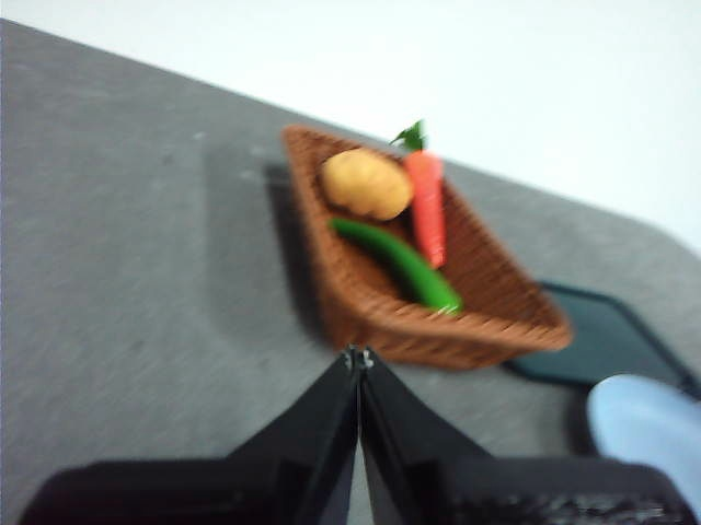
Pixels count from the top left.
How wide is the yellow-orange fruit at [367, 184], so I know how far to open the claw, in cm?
6.6 centimetres
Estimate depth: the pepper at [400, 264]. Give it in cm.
40.9 centimetres
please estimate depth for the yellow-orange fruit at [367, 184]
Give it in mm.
465 millimetres
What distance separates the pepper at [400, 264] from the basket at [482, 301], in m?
0.080 metres
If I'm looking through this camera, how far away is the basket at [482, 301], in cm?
42.5 centimetres
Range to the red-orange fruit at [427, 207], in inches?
19.2 inches
